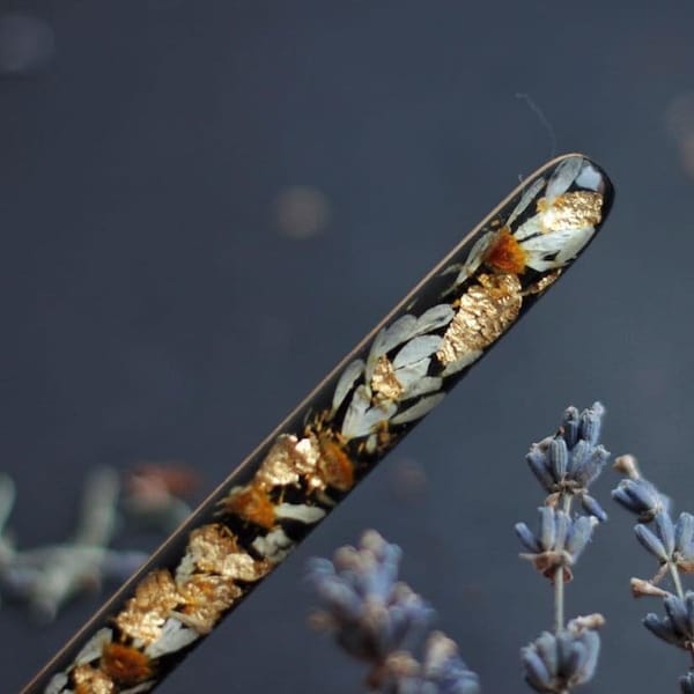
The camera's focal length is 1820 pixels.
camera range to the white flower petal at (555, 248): 21 centimeters
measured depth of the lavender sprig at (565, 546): 23 centimeters
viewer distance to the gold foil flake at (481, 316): 21 centimeters
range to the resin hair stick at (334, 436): 21 centimeters
